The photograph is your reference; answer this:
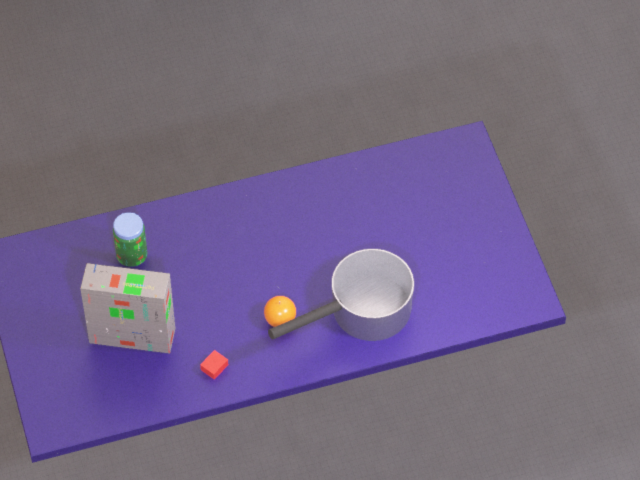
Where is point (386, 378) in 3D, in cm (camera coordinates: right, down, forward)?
(16.7, 34.9, 568.8)

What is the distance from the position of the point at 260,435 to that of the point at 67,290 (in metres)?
0.979

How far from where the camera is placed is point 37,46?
628.8 centimetres

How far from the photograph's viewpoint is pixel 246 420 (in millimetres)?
5621

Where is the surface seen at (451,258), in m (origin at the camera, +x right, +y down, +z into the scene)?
(0.281, 0.040, 4.825)

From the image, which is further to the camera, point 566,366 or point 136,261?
point 566,366

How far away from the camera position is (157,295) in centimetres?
452.2

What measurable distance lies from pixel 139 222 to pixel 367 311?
513 mm

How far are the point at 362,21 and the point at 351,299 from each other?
5.704 ft

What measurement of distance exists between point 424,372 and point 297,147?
0.775 metres

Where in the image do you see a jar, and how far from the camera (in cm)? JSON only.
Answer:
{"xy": [129, 239], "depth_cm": 472.7}

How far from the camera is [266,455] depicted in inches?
219.13

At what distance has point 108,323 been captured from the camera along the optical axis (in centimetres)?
463.0

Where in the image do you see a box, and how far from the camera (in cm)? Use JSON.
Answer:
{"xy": [128, 308], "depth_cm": 456.9}

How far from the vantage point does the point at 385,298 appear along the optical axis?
15.629ft

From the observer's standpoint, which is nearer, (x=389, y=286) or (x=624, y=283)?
(x=389, y=286)

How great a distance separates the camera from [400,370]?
18.704 ft

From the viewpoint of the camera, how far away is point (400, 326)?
4.707 metres

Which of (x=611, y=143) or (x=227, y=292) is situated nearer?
(x=227, y=292)
